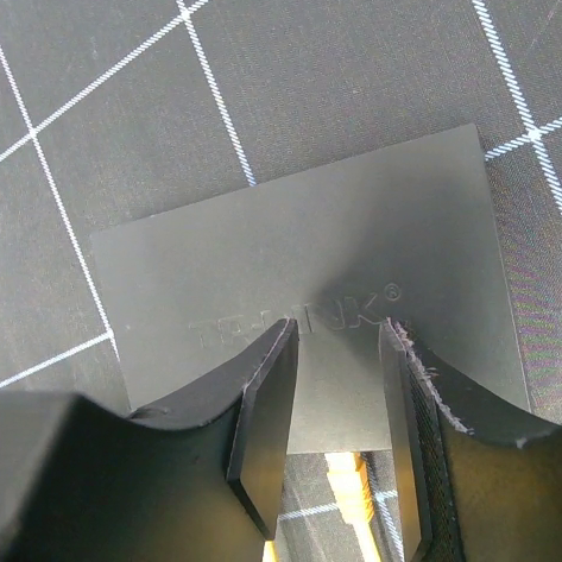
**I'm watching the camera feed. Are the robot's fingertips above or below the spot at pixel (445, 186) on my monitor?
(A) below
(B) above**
(A)

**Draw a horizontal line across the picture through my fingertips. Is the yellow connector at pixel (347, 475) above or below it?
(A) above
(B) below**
(B)

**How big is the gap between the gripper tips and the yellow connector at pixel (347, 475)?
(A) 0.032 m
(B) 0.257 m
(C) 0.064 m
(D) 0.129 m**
(C)

